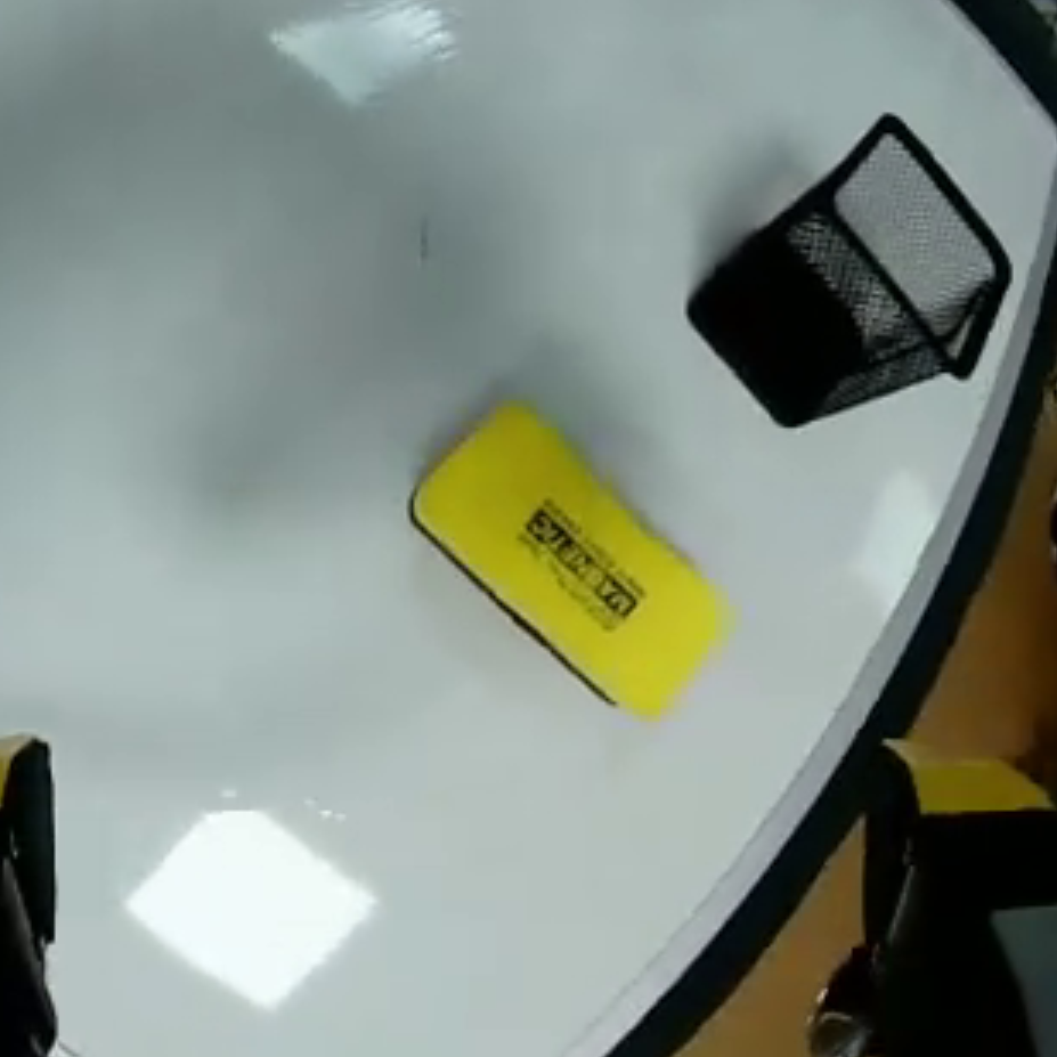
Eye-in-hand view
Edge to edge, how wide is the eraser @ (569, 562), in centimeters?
Just about 5.1 centimeters.

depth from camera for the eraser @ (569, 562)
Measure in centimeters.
22.4 centimeters or so.

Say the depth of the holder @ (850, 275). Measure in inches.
Approximately 8.0 inches.

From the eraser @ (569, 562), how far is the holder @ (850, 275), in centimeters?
Looks like 13.1 centimeters.

